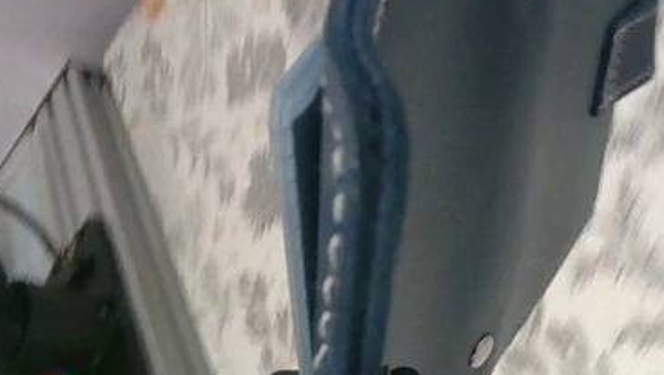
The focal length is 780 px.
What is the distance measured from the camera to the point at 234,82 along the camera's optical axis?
0.512 metres

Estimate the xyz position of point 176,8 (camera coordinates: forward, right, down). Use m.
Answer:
(0.608, -0.122, -0.142)

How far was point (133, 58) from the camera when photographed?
25.03 inches

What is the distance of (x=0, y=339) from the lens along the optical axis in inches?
17.46

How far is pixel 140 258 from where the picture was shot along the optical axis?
0.529 meters

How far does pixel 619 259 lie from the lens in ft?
0.931

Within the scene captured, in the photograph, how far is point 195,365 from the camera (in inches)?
17.85

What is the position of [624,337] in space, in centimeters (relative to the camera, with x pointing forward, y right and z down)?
(27.5, 10.3, 5.2)

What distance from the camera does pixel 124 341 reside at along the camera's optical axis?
0.492 m

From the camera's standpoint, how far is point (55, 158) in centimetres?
68.3

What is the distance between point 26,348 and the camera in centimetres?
46.2

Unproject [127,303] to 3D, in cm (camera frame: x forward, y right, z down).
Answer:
(50.9, -13.1, 7.4)
